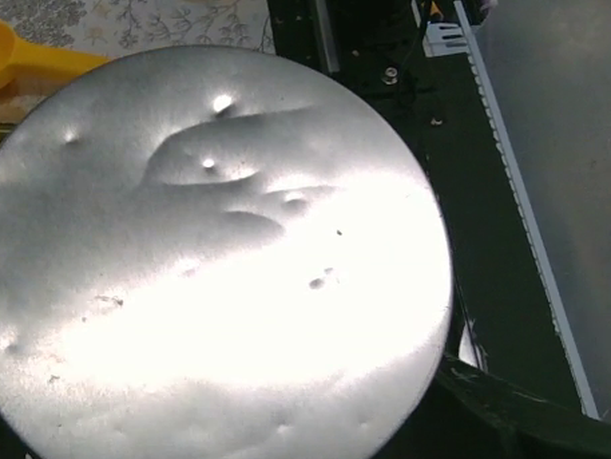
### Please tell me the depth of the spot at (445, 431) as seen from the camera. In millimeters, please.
approximately 97 mm

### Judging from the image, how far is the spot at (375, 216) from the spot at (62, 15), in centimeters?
approximately 51.4 cm

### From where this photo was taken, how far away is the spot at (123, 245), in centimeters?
approximately 9.0 cm

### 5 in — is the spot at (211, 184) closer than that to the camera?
yes

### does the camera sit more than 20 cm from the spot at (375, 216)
no

